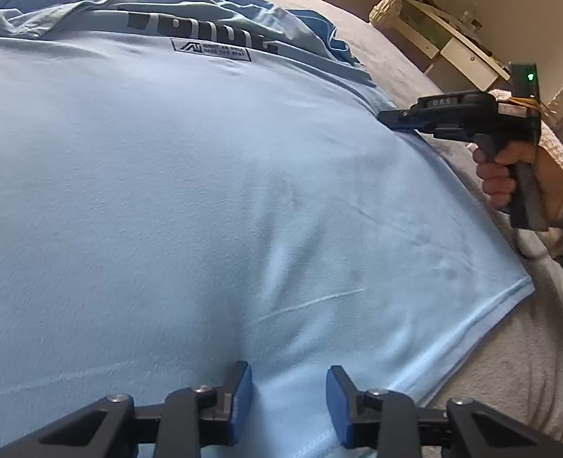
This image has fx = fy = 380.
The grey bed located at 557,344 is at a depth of 32 centimetres.
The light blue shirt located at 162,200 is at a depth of 18 centimetres.
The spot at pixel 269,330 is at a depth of 16 centimetres.
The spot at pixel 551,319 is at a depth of 34 centimetres.
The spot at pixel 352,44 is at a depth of 67 centimetres.
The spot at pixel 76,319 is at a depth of 12 centimetres.
